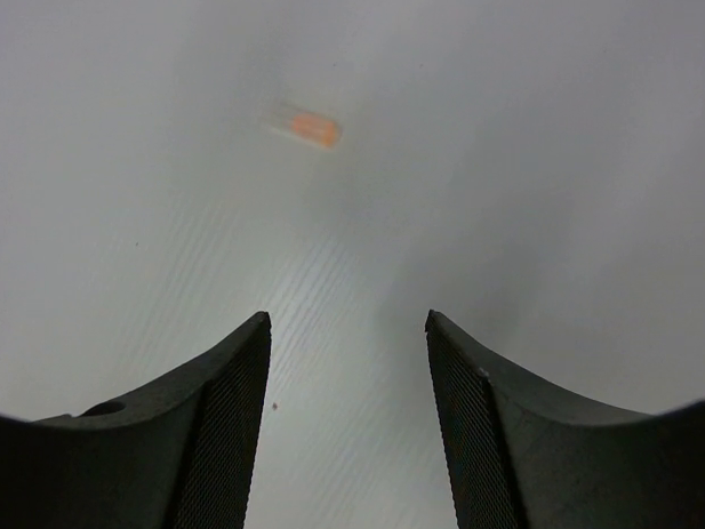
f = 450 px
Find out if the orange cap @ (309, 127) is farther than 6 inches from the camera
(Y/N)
Y.
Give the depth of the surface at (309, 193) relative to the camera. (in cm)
Approximately 23 centimetres.
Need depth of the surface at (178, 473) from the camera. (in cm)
Approximately 7 centimetres.
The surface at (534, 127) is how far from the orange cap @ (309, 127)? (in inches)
Approximately 4 inches.
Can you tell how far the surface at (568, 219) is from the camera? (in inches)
Approximately 8 inches.
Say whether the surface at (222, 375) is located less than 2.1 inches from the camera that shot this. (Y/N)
N.
